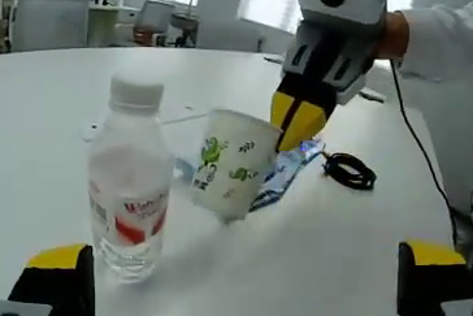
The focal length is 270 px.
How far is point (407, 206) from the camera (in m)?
0.451
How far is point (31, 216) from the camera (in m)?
0.213
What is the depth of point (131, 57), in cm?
86.7
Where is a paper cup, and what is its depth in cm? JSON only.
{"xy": [235, 163], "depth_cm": 21.2}
